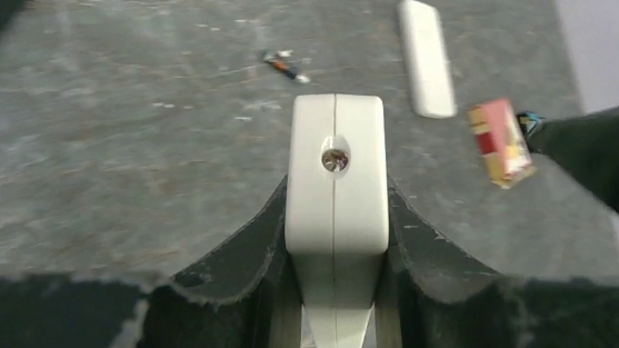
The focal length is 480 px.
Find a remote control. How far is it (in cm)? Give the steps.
Pixel: (336, 178)
Edges: (286, 224), (388, 224)
Apparent span = 388 - 286 = 102 px
Physical span ~ 2.0 cm
Depth = focal length * physical span / apparent span = 480 * 2.0 / 102 = 9.4 cm
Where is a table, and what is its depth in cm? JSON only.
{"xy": [146, 79], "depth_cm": 32.9}
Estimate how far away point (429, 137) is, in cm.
51.1
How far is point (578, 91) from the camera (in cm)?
80.8
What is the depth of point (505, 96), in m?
0.64
